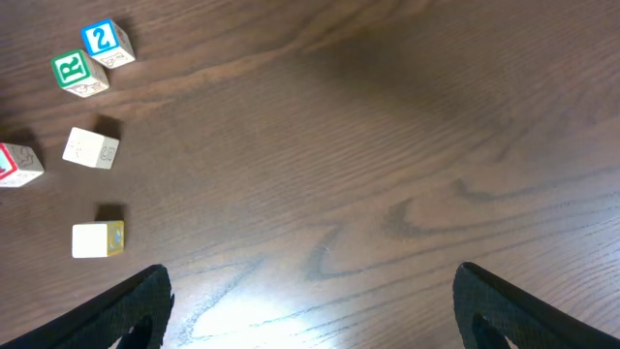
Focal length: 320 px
the block at (20, 164) left/right of gripper = left
forward gripper travel left to the block at (20, 164) = 0.190 meters
